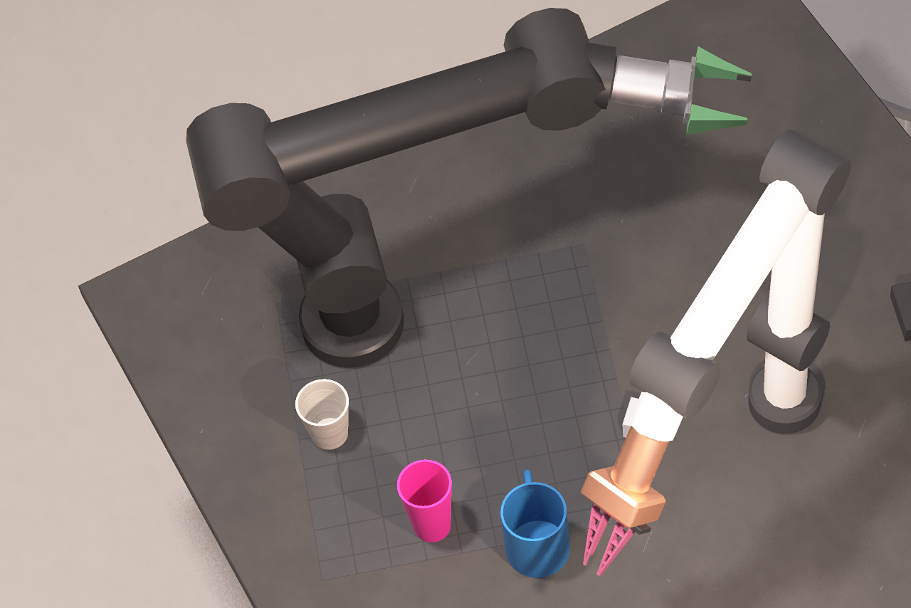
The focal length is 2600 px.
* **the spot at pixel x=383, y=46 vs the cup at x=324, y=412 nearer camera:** The cup at x=324, y=412
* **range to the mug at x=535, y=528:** 3.23m
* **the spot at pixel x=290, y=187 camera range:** 3.10m
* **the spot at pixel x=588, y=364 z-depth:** 3.35m
